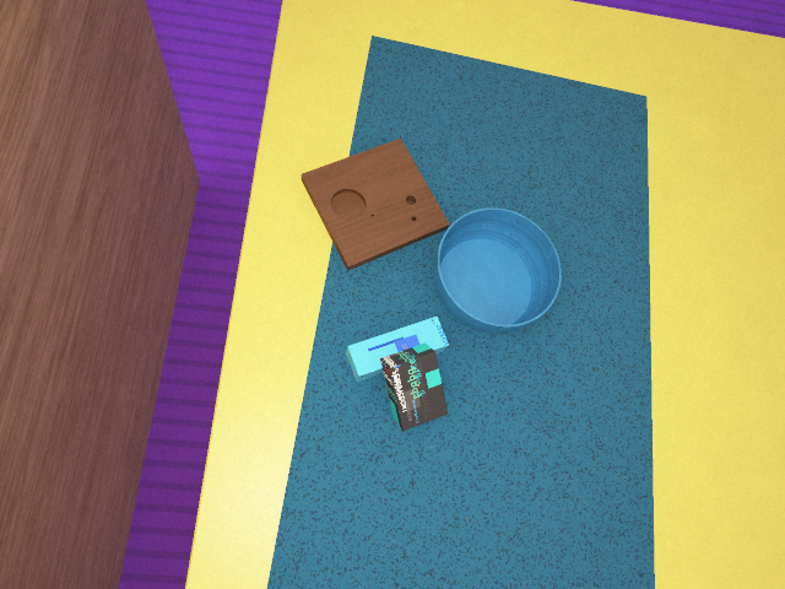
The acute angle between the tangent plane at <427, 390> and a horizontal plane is 36 deg.
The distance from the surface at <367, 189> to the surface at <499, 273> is 0.18 m.
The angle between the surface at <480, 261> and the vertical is 90 deg.
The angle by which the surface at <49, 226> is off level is 90 deg.
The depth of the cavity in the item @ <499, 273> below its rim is 0.06 m.
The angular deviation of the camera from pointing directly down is 21 deg.
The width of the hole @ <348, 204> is 0.04 m.
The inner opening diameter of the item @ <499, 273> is 0.13 m.
